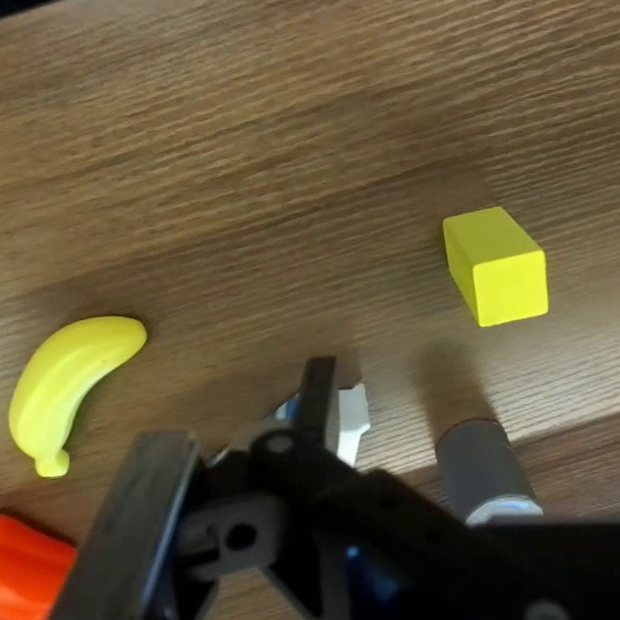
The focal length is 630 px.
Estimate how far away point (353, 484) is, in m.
0.096
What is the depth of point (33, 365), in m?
0.289
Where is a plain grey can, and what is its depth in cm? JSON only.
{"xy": [486, 470], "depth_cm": 32.1}
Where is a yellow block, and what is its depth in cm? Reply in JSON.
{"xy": [499, 267], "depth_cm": 24.1}
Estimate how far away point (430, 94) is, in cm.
27.1
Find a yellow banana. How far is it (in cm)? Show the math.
Location: (69, 382)
Edges: (25, 453), (108, 316)
Size in the image = sqrt((108 - 25)**2 + (453 - 316)**2) = 160 px
Physical size ~ 7.9 cm
Depth = focal length * physical size / size in the image = 630 * 7.9 / 160 = 31.1 cm
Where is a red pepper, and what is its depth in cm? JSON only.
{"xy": [12, 568], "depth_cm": 32.3}
